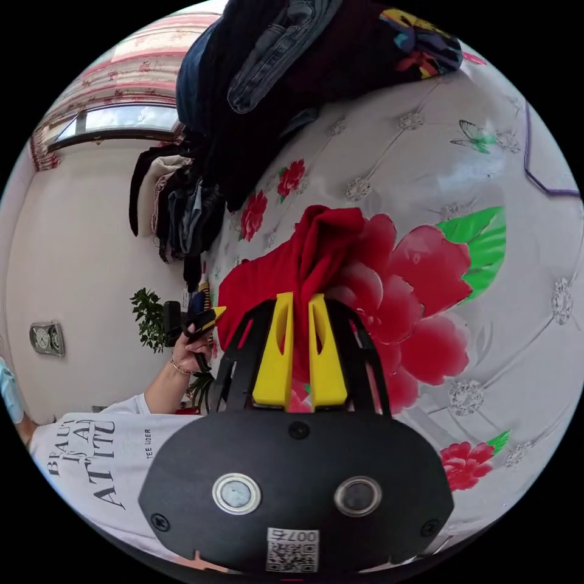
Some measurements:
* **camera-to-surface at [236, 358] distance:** 7.4 cm
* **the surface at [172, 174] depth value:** 41.5 cm
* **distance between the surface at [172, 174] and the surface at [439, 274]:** 74.8 cm
